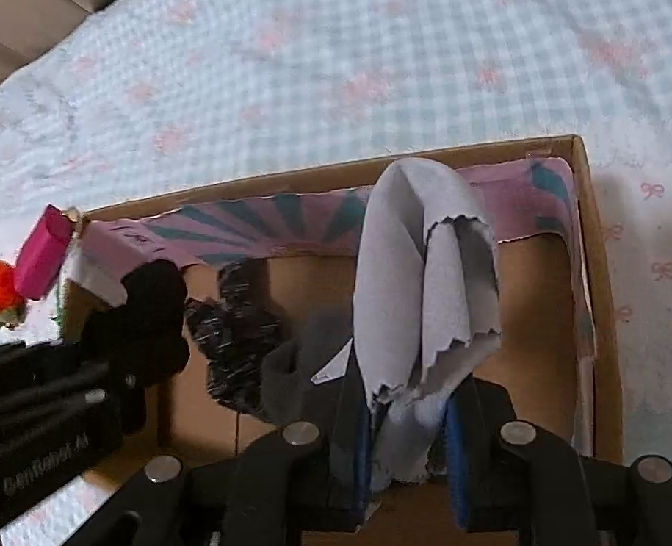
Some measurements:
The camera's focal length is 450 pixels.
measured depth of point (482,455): 0.08m
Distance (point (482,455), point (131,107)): 0.50m
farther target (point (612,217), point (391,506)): point (612,217)
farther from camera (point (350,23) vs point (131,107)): point (131,107)
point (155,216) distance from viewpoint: 0.25m
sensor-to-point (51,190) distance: 0.50m
